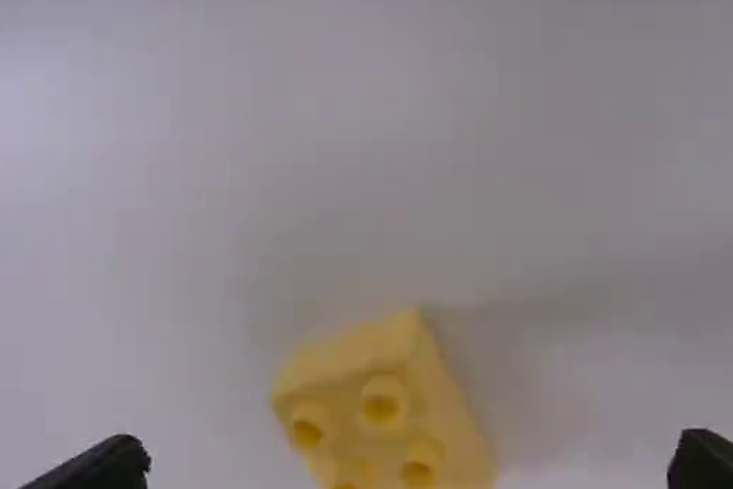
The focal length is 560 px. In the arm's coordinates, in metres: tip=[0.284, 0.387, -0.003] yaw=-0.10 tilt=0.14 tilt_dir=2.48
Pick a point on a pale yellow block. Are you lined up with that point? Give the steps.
Pale yellow block: pixel (367, 402)
Spot straight below the gripper: (419, 425)
Error right in the image ≈ -0.009 m
Error up in the image ≈ 0.003 m
Image right, in the arm's axes = (cos(yaw), sin(yaw)) = (cos(-0.10), sin(-0.10)) = (0.995, -0.100)
Image up, in the arm's axes = (-sin(yaw), cos(yaw)) = (0.100, 0.995)
Move = error right · image right + error up · image up = -0.009 · (0.995, -0.100) + 0.003 · (0.100, 0.995) = (-0.009, 0.004) m
Goal = tip + move = (0.284, 0.387) + (-0.009, 0.004) = (0.275, 0.391) m
Distance to move = √((-0.009)² + 0.004²) = 0.010 m
Lined up (within 0.02 m)? 0.010 < 0.02, so yes
